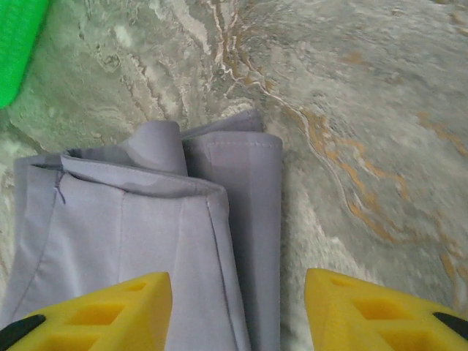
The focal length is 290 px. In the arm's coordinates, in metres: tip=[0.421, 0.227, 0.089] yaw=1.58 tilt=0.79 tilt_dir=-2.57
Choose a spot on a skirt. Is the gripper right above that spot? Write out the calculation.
Skirt: pixel (146, 234)
Spot straight below the gripper: (298, 264)
Gap right in the image ≈ -0.078 m
Gap up in the image ≈ 0.018 m
Image right, in the arm's axes = (cos(yaw), sin(yaw)) = (cos(1.58), sin(1.58)) = (-0.009, 1.000)
Image up, in the arm's axes = (-sin(yaw), cos(yaw)) = (-1.000, -0.009)
Move = gap right × image right + gap up × image up = -0.078 × (-0.009, 1.000) + 0.018 × (-1.000, -0.009) = (-0.017, -0.078) m
Goal = tip + move = (0.421, 0.227) + (-0.017, -0.078) = (0.404, 0.149) m
Length of the move = √((-0.017)² + (-0.078)²) = 0.080 m
Lined up (within 0.02 m)? 0.080 ≥ 0.02, so no
